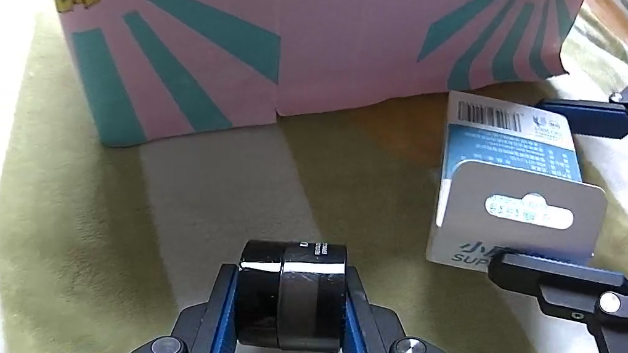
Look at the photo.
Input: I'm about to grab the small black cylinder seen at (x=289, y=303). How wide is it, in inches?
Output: ~1.2 inches
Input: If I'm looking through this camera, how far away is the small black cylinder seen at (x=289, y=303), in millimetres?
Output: ~103 millimetres
